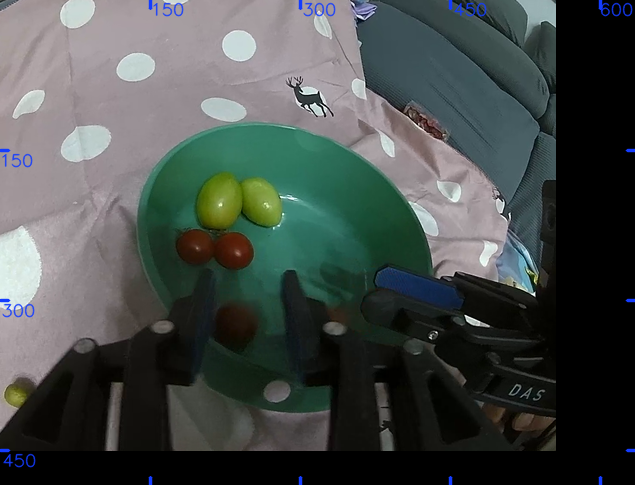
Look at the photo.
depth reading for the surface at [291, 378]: 0.101 m
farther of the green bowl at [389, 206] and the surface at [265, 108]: the surface at [265, 108]
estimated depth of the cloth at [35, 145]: 0.215 m
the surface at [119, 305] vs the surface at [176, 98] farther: the surface at [176, 98]
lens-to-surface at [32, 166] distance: 0.199 m
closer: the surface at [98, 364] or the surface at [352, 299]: the surface at [98, 364]
